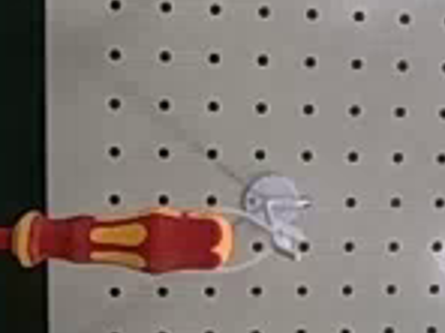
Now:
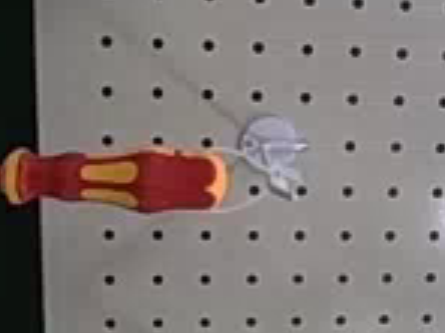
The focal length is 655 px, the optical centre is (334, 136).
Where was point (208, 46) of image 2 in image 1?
[213, 107]
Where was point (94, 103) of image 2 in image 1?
[102, 163]
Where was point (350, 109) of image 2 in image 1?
[350, 166]
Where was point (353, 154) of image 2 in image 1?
[354, 210]
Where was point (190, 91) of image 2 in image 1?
[196, 151]
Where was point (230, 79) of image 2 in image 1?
[234, 139]
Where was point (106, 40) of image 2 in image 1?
[114, 103]
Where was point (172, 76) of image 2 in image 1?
[178, 136]
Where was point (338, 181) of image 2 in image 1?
[339, 237]
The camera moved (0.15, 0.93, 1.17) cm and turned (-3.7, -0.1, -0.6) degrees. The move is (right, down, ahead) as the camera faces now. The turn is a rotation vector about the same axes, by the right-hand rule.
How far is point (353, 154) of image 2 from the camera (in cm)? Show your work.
In image 1: (354, 210)
Lens distortion: small
With the camera's turn undone = (354, 210) rotated by (3.7, 0.1, 0.6) degrees = (354, 168)
Parallax in y = 168 - 154 = 14 px
Pixels from centre = 168 - 136 = 32 px
Depth = (focal length * move down - pixels from centre * move ahead) / parallax = (655 * 0.93 - 32 * 1.17) / 14 = (609.15 - 37.44) / 14 = 571.71 / 14 = 40.8 cm
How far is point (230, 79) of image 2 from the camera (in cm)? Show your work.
In image 1: (234, 139)
Lens distortion: small
With the camera's turn undone = (234, 139) rotated by (3.7, 0.1, 0.6) degrees = (235, 96)
Parallax in y = 96 - 79 = 17 px
Pixels from centre = 96 - 136 = -40 px
Depth = (focal length * move down - pixels from centre * move ahead) / parallax = (655 * 0.93 - (-40) * 1.17) / 17 = (609.15 - (-46.8)) / 17 = 655.95 / 17 = 38.6 cm
